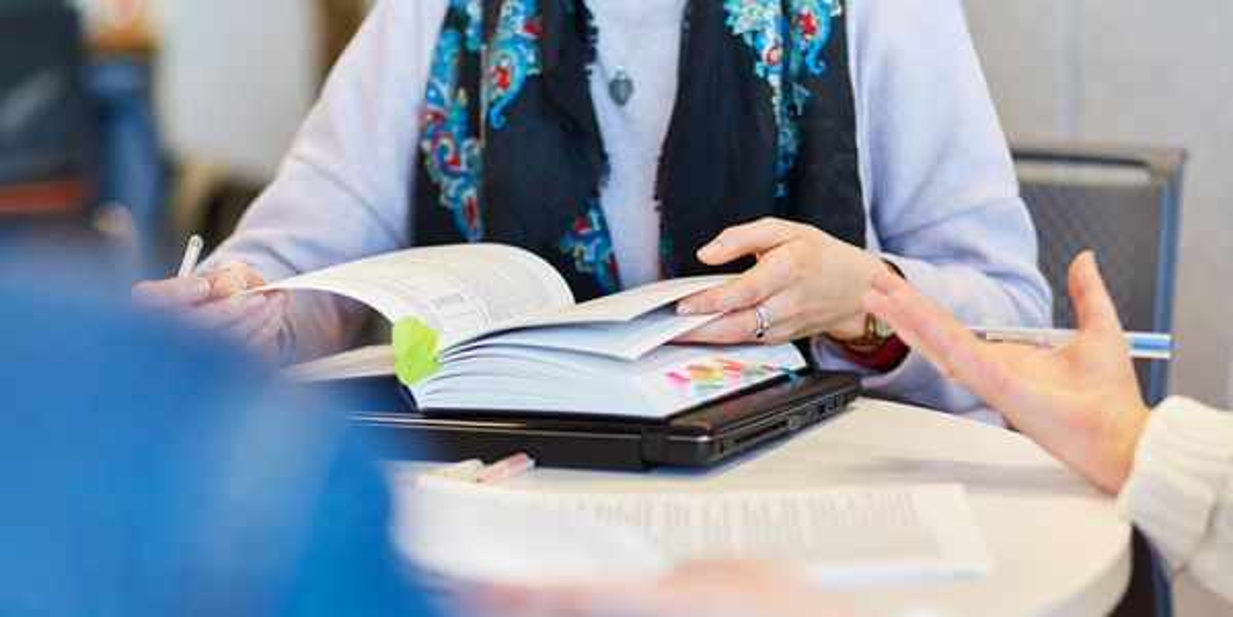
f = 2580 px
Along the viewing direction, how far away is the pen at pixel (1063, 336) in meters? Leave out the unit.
1.52

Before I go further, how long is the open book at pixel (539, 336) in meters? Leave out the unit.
0.31

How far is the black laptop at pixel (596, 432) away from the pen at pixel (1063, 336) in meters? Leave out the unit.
0.29

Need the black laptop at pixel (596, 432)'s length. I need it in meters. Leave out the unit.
0.31

